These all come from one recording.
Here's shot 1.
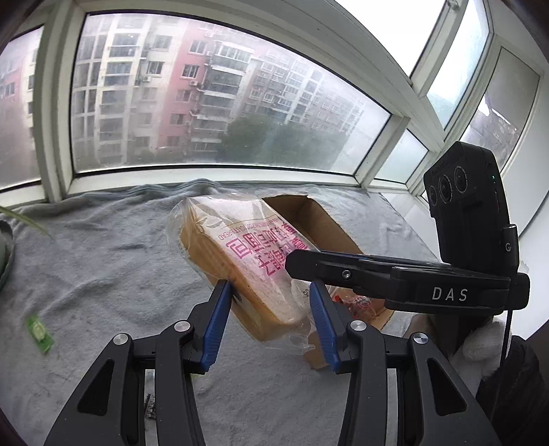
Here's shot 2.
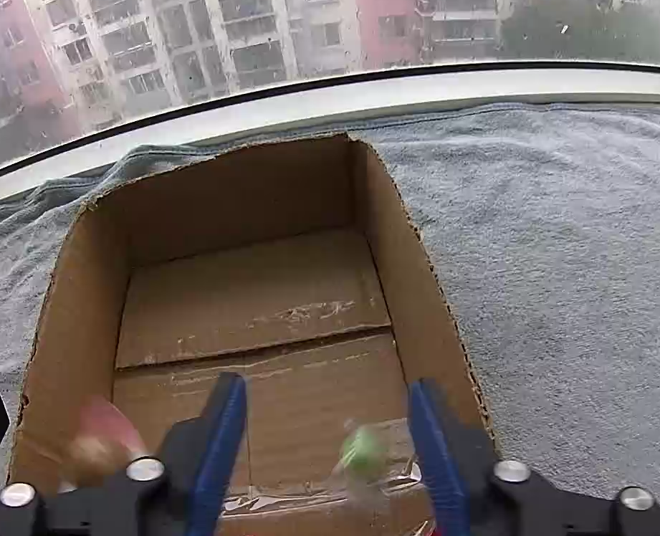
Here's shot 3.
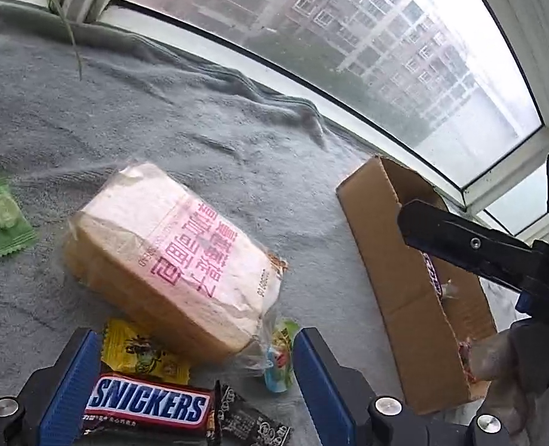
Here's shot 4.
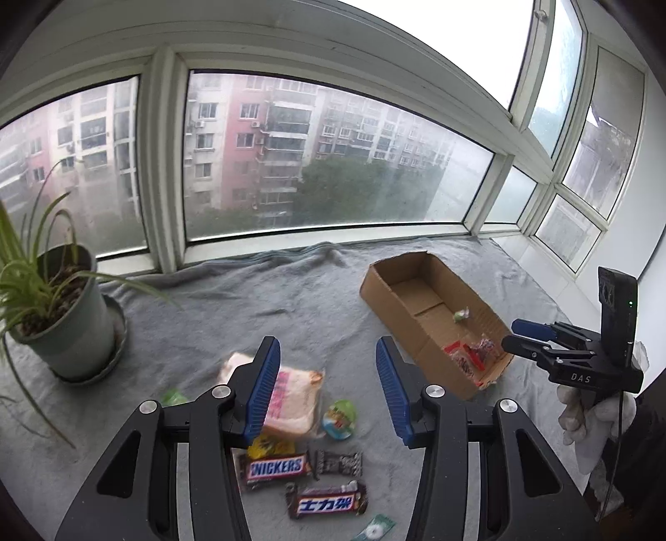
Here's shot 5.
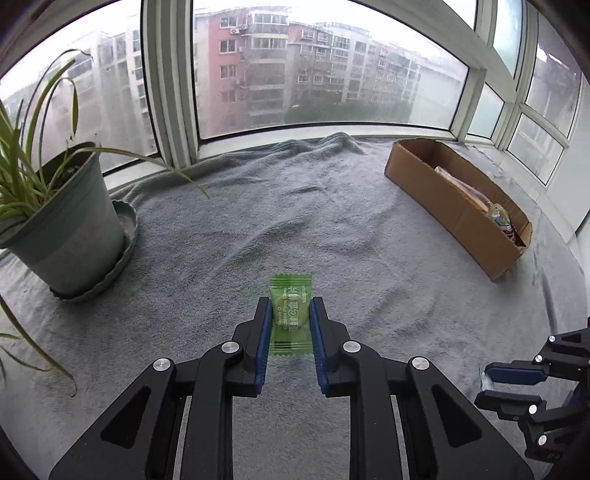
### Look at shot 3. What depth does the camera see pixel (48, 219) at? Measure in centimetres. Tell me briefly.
It's 16.6 centimeters away.

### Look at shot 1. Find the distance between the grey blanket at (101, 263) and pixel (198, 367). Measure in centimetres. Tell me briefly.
Best guess: 24.4 centimeters.

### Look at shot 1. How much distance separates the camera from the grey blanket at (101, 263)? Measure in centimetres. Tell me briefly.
I'd estimate 20.7 centimeters.

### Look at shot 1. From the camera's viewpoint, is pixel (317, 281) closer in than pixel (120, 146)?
yes

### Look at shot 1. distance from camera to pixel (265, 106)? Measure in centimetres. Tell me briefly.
That's 38.8 centimeters.

